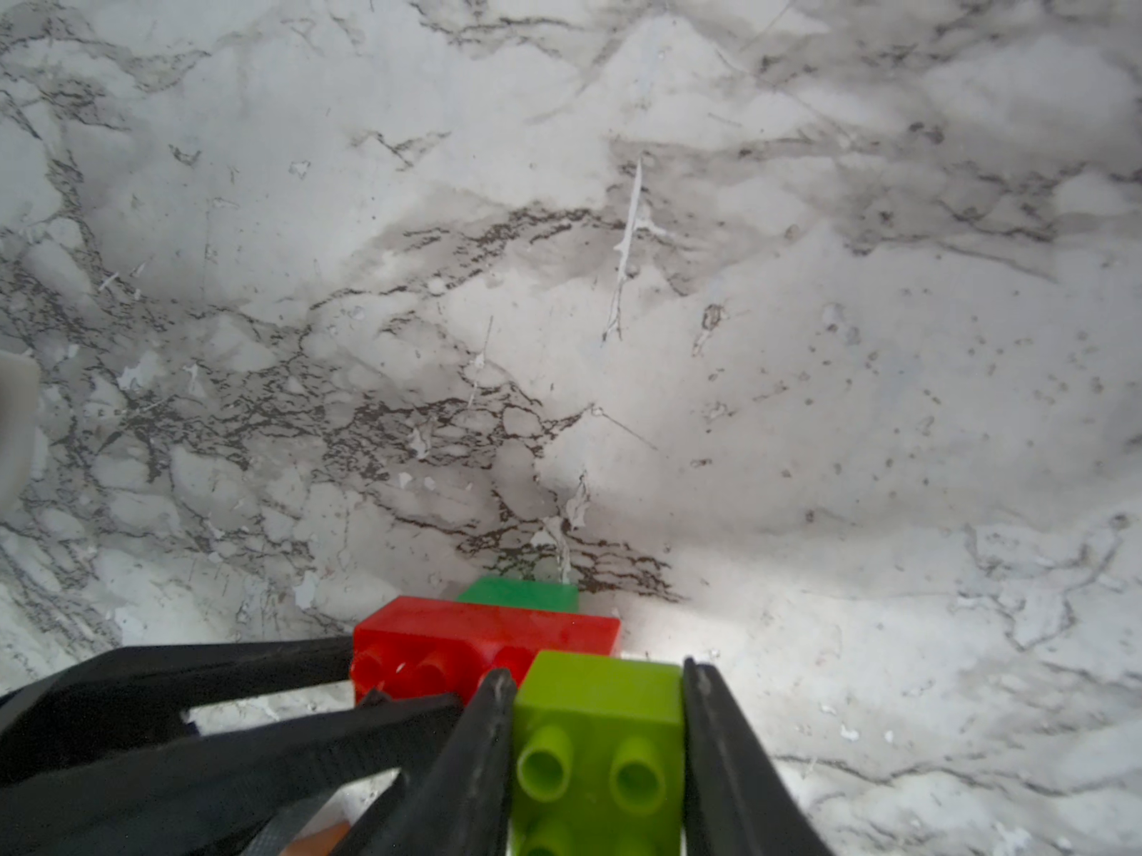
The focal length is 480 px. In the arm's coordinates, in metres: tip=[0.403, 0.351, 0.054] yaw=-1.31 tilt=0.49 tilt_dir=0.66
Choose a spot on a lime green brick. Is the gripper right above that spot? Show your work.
Lime green brick: pixel (596, 708)
Where the gripper would land: (591, 699)
Error right in the image ≈ 0.005 m
Error up in the image ≈ 0.009 m
Image right, in the arm's axes = (cos(yaw), sin(yaw)) = (cos(-1.31), sin(-1.31)) = (0.258, -0.966)
Image up, in the arm's axes = (-sin(yaw), cos(yaw)) = (0.966, 0.258)
Move = error right · image right + error up · image up = 0.005 · (0.258, -0.966) + 0.009 · (0.966, 0.258) = (0.010, -0.003) m
Target = tip + move = (0.403, 0.351) + (0.010, -0.003) = (0.413, 0.348) m
Distance to move = √(0.010² + (-0.003)²) = 0.010 m
Lined up (within 0.02 m)? 0.010 < 0.02, so yes
